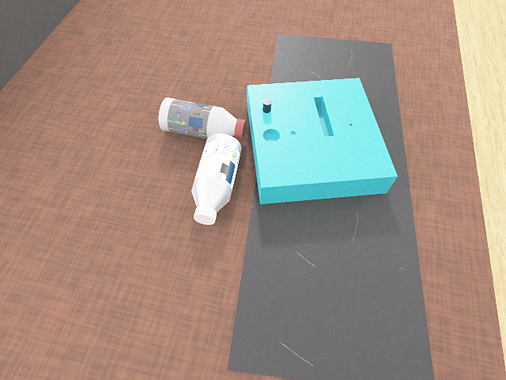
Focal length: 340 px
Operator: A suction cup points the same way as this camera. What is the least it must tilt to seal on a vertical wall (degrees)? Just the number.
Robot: 58
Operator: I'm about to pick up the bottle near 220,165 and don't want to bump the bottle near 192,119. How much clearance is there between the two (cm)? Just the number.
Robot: 1.6
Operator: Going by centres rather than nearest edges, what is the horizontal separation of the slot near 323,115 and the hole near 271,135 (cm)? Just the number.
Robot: 9.5
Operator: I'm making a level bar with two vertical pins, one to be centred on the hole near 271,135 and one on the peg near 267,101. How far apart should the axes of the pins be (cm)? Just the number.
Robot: 5.4
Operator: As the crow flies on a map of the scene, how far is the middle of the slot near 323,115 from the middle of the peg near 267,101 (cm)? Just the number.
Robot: 9.2
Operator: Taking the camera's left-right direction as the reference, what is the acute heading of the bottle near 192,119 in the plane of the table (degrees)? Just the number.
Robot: 14
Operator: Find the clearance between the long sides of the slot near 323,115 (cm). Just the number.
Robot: 1.6
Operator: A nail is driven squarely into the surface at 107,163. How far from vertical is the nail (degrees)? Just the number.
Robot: 0
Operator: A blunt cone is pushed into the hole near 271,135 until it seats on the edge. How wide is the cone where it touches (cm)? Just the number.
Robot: 2.7
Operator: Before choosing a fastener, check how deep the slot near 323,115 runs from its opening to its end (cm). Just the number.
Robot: 2.1
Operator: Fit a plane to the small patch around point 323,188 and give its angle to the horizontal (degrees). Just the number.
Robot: 90
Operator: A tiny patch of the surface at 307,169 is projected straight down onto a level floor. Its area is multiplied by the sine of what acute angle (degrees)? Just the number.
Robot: 90
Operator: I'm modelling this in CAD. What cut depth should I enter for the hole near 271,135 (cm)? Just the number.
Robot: 1.0
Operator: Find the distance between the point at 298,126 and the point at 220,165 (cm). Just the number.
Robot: 14.4
